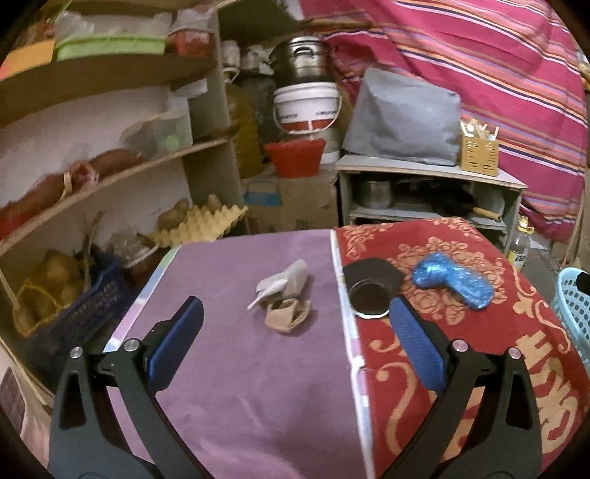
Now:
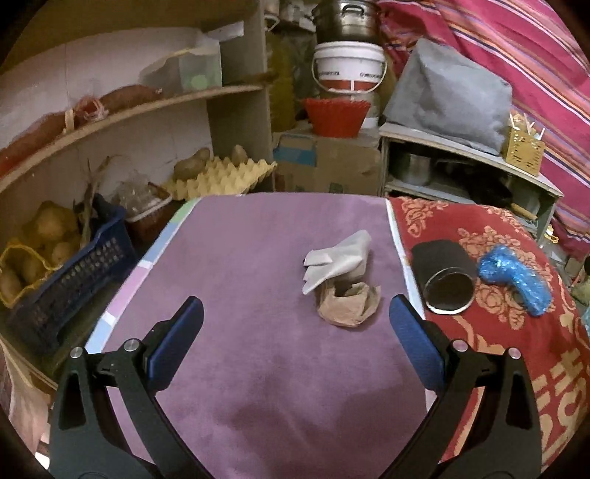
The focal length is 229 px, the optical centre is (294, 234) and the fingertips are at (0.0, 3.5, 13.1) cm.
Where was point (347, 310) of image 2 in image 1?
[280, 319]
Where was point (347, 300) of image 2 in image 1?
[279, 311]
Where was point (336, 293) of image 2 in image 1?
[272, 307]
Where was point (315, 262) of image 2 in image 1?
[262, 287]
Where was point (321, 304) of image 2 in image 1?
[266, 317]
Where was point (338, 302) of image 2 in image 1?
[273, 313]
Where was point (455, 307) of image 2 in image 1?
[382, 312]
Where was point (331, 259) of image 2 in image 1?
[269, 284]
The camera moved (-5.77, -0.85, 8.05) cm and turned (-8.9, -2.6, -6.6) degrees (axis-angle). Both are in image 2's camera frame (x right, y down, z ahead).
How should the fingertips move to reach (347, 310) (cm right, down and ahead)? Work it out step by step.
Same point in image 1: (280, 319)
Lens distortion: too large to triangulate
Depth ≈ 18.2 cm
Right of the camera ≈ 4.4 cm
Down from the camera ≈ 6.4 cm
Offset = (right, down, depth) - fingertips = (4.4, 6.4, 18.2) - (0.0, 3.5, 13.1) = (4.4, 2.9, 5.1) cm
Would closing now pinch that exact spot? no
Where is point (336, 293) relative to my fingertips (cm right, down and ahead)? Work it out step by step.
Same point in image 1: (272, 307)
Lens distortion: small
Corrected for the turn = (272, 307) rotated by (8.9, 2.6, 6.6) degrees = (277, 267)
Shift in x = 277 - 336 = -59 px
Pixels from centre = 277 - 294 = -17 px
Depth = (focal length · move right - pixels from centre · move ahead) / shift = (229 · (-5.77) - (-17) · 8.05) / (-59) = (-1321.33 - (-136.85)) / (-59) = -1184.48 / (-59) = 20.1 cm
Right of the camera ≈ 3.8 cm
Down from the camera ≈ 5.3 cm
Offset = (right, down, depth) - fingertips = (3.8, 5.3, 20.1) - (0.0, 3.5, 13.1) = (3.8, 1.8, 7.0) cm
Would closing now pinch that exact spot? no
